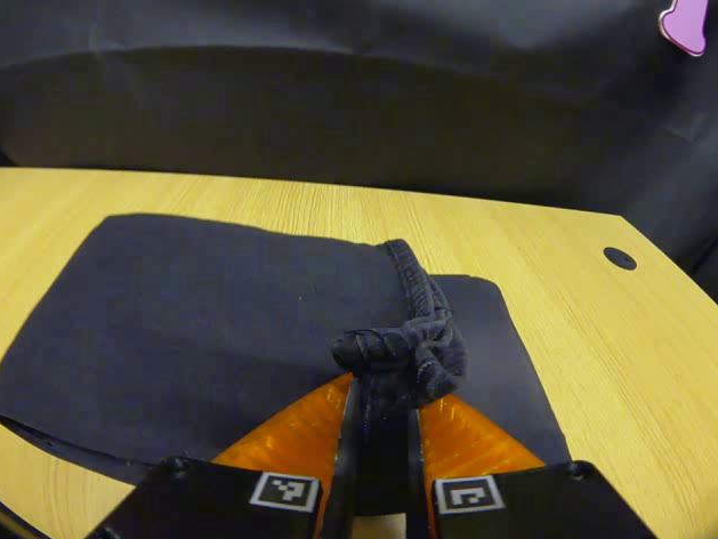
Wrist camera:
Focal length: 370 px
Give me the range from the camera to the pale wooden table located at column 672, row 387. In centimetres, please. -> 22.7
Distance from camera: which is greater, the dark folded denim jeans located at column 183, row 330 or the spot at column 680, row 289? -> spot at column 680, row 289
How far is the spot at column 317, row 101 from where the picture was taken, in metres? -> 0.362
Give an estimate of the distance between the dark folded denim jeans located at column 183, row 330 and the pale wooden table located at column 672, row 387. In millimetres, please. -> 412
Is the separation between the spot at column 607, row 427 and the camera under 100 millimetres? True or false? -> false
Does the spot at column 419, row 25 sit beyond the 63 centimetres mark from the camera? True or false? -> false
